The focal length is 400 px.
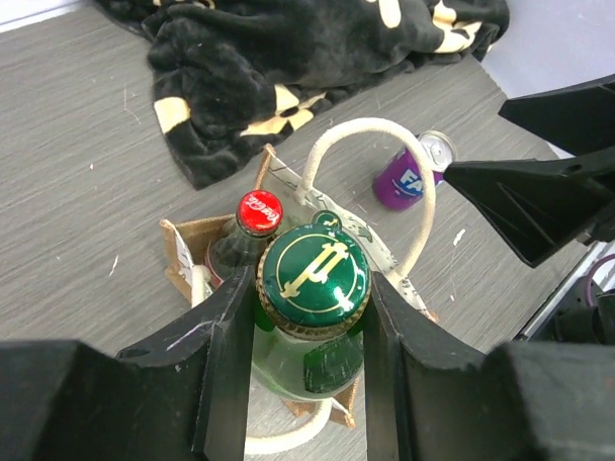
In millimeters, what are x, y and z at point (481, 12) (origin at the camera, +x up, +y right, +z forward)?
(356, 285, 637)

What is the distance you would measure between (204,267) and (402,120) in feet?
1.387

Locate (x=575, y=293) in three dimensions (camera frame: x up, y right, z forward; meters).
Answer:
(-0.093, 0.394, 0.571)

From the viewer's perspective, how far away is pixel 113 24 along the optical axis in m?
0.531

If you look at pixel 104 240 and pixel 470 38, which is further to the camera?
pixel 470 38

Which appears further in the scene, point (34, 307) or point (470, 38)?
point (470, 38)

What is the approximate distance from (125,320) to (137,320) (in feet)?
0.036

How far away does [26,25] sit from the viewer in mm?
498

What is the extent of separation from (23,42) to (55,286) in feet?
1.027

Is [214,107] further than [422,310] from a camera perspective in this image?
Yes

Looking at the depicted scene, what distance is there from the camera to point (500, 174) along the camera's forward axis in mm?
226

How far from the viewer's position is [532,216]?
0.224m

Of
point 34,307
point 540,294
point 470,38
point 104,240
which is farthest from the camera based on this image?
point 470,38

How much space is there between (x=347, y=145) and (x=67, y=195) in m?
0.359

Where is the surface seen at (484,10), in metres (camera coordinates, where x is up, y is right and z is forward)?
(0.360, 0.289, 0.638)

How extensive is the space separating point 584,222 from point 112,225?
1.441ft

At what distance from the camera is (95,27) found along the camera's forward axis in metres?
0.523

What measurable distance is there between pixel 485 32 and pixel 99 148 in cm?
62.6

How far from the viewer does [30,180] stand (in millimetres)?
440

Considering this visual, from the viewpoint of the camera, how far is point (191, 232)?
1.056 feet

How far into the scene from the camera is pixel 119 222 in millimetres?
450

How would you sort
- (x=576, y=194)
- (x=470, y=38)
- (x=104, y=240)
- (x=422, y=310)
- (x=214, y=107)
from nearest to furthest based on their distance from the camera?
(x=576, y=194), (x=422, y=310), (x=104, y=240), (x=214, y=107), (x=470, y=38)

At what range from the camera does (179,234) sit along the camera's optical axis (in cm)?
31.2
